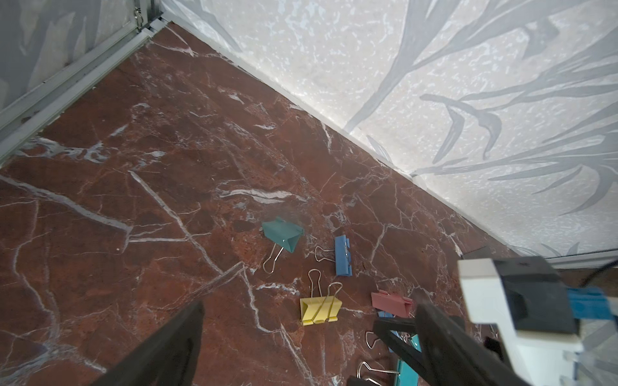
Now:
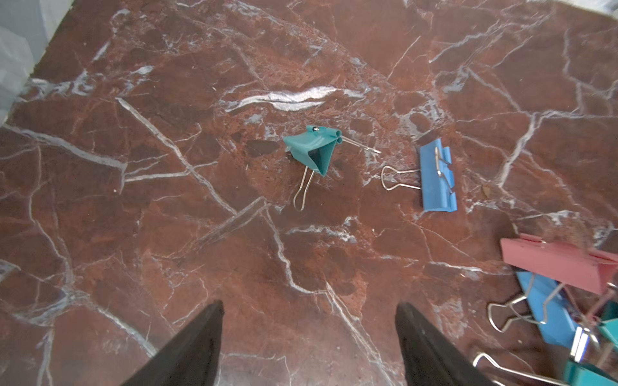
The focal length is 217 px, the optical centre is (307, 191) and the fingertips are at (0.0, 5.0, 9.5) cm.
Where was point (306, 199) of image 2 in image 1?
[275, 266]
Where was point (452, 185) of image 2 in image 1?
[349, 260]
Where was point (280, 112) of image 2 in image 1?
[257, 203]
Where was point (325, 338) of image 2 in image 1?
[278, 365]
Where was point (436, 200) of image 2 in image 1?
[342, 269]
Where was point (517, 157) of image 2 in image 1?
[377, 247]
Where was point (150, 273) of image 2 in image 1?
[144, 323]
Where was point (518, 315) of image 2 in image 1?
[378, 337]
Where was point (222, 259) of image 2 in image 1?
[208, 308]
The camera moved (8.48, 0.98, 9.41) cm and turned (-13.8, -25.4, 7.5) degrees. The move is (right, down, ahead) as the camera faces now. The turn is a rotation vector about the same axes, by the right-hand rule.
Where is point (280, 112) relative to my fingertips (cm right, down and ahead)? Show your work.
In image 1: (257, 203)
Lens distortion: small
Corrected for the turn = (257, 203) rotated by (13.8, 25.4, -7.5) degrees = (353, 150)
Parallax in x = 353 − 280 = 73 px
Pixels from centre = 353 − 307 = 46 px
Depth = (focal length × move right − pixels from centre × move ahead) / parallax = (217 × 8.48 − 46 × 9.41) / 73 = (1840.16 − 432.86) / 73 = 1407.3 / 73 = 19.3 cm
Right of the camera ≈ -2.4 cm
Down from the camera ≈ -6.6 cm
From the fingertips = (right, down, depth) − fingertips = (-2.4, -6.6, 19.3) − (0.0, 5.0, 9.5) = (-2.4, -11.6, 9.8) cm
Between the fingers? no
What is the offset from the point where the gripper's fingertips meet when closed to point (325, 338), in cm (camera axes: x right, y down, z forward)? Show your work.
In image 1: (278, 365)
Lens distortion: small
Corrected for the turn = (278, 365) rotated by (13.8, 25.4, -7.5) degrees = (392, 295)
Parallax in x = 392 − 325 = 67 px
Pixels from centre = 392 − 307 = 85 px
Depth = (focal length × move right − pixels from centre × move ahead) / parallax = (217 × 8.48 − 85 × 9.41) / 67 = (1840.16 − 799.85) / 67 = 1040.31 / 67 = 15.5 cm
Right of the camera ≈ 1.3 cm
Down from the camera ≈ 9.9 cm
From the fingertips = (right, down, depth) − fingertips = (1.3, 9.9, 15.5) − (0.0, 5.0, 9.5) = (1.3, 4.9, 6.0) cm
Between the fingers? no
